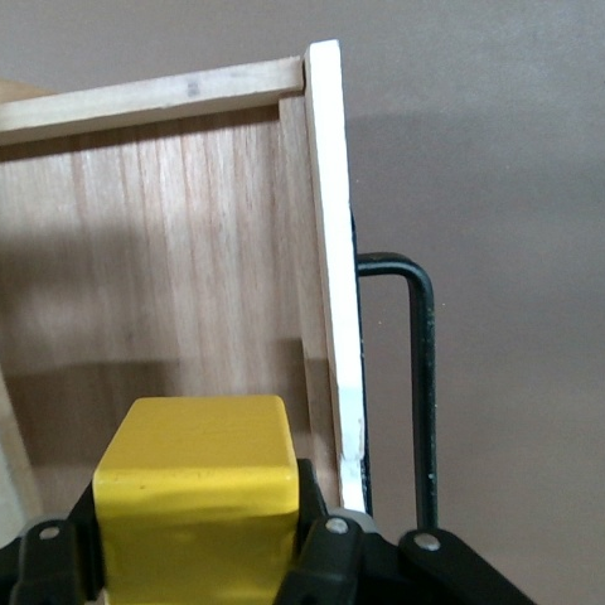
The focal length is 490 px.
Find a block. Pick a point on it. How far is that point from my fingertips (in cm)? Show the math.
Where the fingertips would meet: at (206, 482), depth ≈ 16.4 cm
Block: at (194, 479), depth ≈ 11.7 cm
Forward = object depth − fingertip depth = 11.7 − 16.4 = -4.7 cm
Right of the fingertips ≈ 0.0 cm
Down from the fingertips ≈ -1.8 cm
Total distance = √(forward² + right² + down²) = √((-4.7)² + 0.0² + (-1.8)²) = 5.0 cm
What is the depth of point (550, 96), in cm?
30.0
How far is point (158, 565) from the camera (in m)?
0.120
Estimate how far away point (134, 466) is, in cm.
12.1
